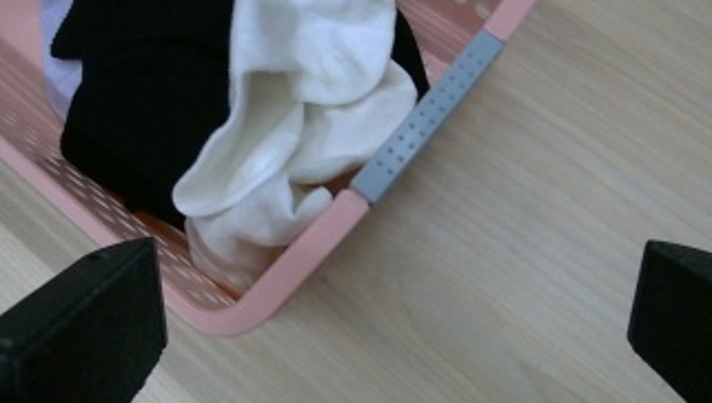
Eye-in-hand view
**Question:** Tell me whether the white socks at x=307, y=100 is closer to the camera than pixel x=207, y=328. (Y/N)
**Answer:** N

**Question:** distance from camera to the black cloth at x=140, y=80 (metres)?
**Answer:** The black cloth at x=140, y=80 sits about 0.23 m away.

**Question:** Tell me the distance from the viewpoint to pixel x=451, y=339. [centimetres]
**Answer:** I'd estimate 22 cm.

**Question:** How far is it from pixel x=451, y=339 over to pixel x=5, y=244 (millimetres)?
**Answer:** Looks like 227 mm.

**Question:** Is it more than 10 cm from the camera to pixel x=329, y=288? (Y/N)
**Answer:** Y

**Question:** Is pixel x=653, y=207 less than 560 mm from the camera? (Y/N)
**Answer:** Y

